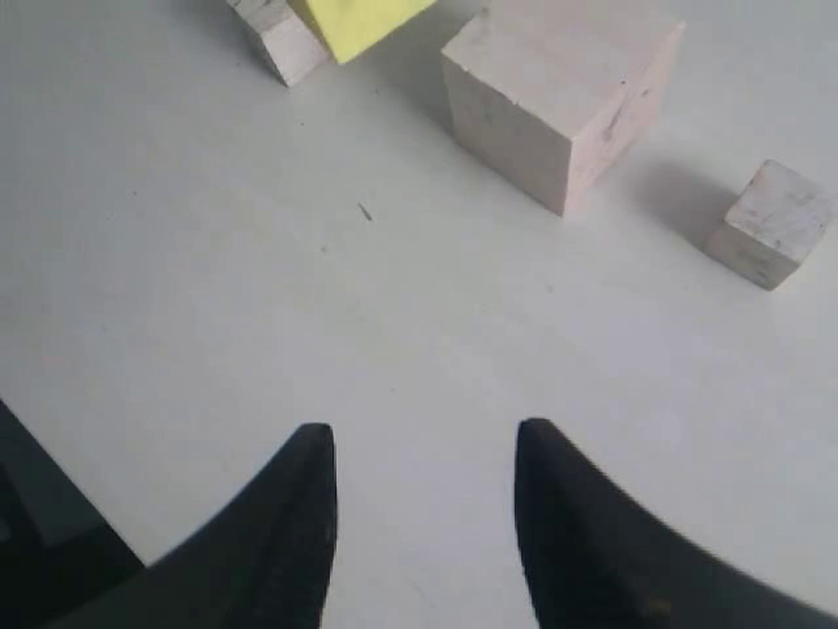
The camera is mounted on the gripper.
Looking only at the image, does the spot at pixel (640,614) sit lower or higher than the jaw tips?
lower

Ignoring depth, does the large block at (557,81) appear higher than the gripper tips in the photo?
yes

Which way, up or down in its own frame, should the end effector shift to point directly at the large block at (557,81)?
up

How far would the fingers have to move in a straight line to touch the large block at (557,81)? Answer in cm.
around 22.4 centimeters

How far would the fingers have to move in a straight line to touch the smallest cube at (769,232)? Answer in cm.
around 24.3 centimeters

